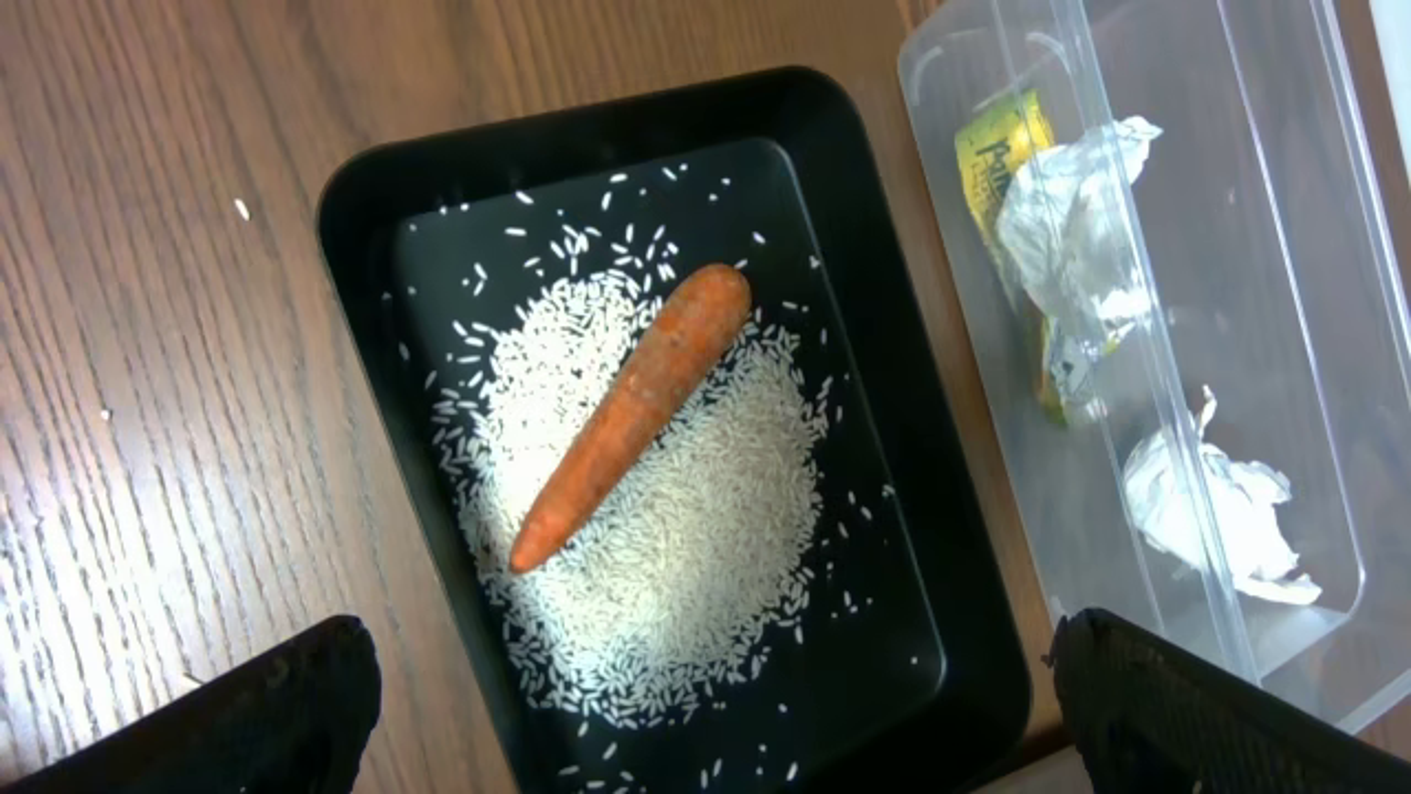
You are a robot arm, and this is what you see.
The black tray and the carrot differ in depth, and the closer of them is the carrot.
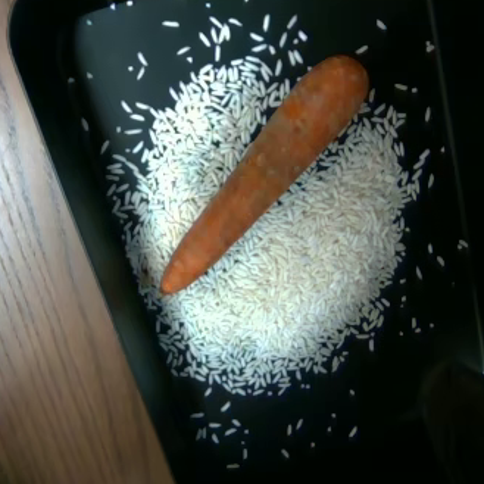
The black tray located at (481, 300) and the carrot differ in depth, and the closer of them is the carrot.
